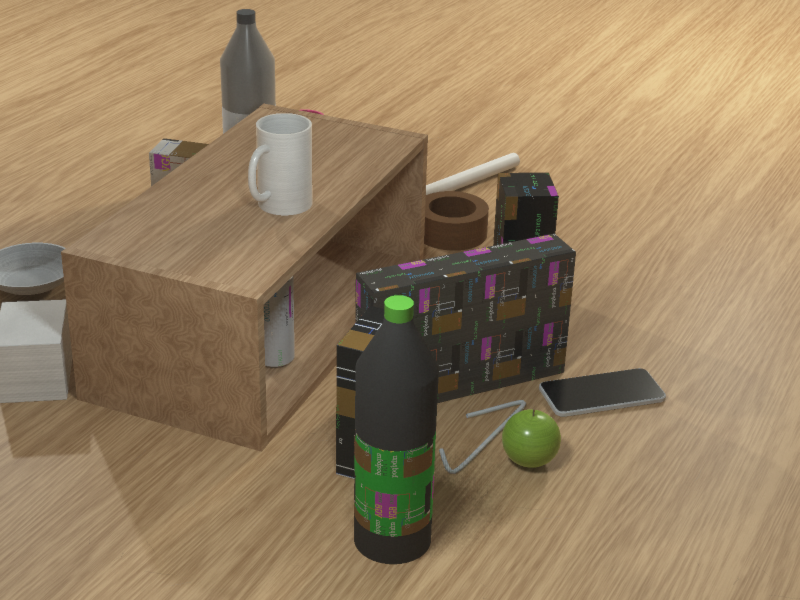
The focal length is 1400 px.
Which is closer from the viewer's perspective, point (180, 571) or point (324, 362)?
point (180, 571)

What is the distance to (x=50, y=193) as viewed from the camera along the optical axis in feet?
7.66

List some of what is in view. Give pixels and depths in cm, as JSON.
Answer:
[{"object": "bottle", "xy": [395, 439], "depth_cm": 146.5}, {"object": "box", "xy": [34, 351], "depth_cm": 176.9}]

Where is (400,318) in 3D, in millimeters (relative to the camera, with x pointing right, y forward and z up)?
(1, 1425, -19)

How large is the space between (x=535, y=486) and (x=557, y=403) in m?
0.17

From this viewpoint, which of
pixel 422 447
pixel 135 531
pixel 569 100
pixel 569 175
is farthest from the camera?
pixel 569 100

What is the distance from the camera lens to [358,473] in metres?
1.52

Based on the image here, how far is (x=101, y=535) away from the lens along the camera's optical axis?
158.1 cm

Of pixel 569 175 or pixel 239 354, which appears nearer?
pixel 239 354

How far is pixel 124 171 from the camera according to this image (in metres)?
2.42

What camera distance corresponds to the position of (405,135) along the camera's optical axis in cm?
203.8

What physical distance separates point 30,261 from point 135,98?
0.68 metres

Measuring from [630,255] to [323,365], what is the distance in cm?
58.8

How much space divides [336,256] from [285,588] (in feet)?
2.40

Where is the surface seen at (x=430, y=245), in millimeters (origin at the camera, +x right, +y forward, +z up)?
(48, 2203, 86)

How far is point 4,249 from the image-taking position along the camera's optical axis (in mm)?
2093

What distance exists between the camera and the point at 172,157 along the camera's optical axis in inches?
88.36

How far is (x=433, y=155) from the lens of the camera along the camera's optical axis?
2506 mm
